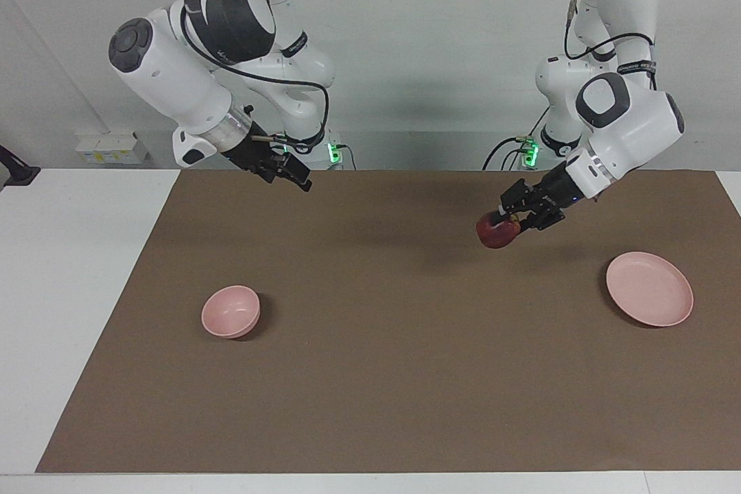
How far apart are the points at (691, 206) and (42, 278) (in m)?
1.674
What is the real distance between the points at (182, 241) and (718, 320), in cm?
131.0
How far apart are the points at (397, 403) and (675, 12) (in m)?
1.639
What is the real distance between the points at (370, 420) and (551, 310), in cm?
46.8
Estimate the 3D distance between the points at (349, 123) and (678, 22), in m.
1.336
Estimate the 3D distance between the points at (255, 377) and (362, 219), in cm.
46.6
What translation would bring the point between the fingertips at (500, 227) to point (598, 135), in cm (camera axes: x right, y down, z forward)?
13.7, -14.6, -14.1
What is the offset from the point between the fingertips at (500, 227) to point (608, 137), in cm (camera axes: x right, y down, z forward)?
14.7, -13.8, -15.8
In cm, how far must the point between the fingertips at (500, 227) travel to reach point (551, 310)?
27.1
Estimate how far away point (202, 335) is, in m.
0.923
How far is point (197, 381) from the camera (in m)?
0.867
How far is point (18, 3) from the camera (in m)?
1.443
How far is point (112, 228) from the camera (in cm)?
110.1
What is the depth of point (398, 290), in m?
1.004
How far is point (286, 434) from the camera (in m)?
0.810
